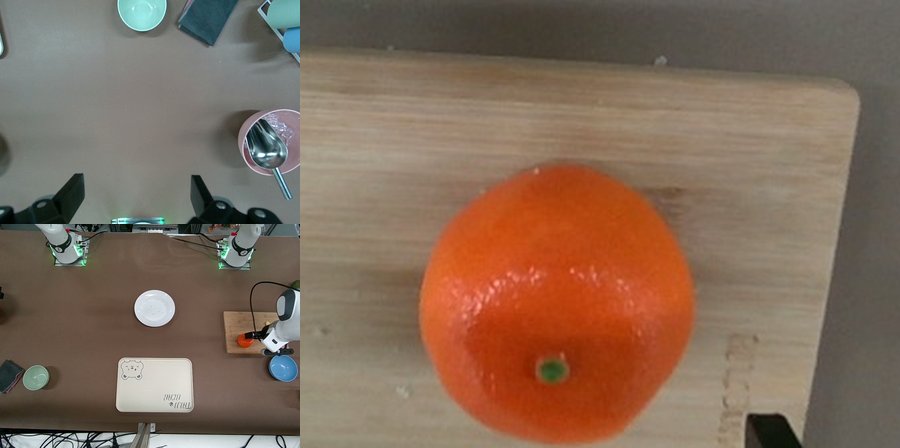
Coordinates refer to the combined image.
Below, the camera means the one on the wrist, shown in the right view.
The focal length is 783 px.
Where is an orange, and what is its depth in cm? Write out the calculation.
Position in the image: (556, 302)
Edges: (457, 404), (652, 210)
Apparent size = sqrt((652 - 457)^2 + (404 - 210)^2) = 275 px
Physical size: about 7.2 cm
Distance = focal length * physical size / apparent size = 783 * 7.2 / 275 = 20.5 cm
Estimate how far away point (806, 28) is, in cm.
24.2
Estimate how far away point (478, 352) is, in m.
0.193
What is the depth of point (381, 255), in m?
0.243
